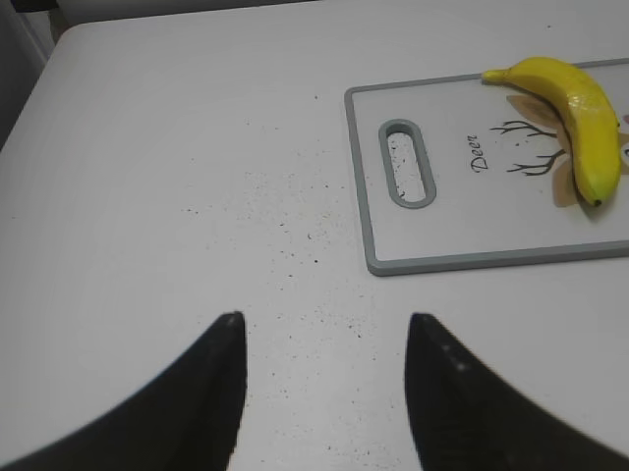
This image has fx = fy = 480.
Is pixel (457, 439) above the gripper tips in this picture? no
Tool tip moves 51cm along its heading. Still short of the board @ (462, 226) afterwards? no
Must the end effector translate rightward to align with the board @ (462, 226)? yes
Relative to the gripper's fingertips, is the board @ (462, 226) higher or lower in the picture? higher
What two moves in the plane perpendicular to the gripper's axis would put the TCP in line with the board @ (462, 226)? 11.3cm to the right / 6.7cm down
